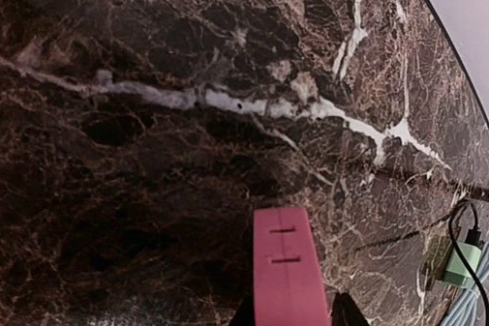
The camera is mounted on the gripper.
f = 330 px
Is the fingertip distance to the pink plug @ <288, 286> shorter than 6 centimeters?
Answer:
yep
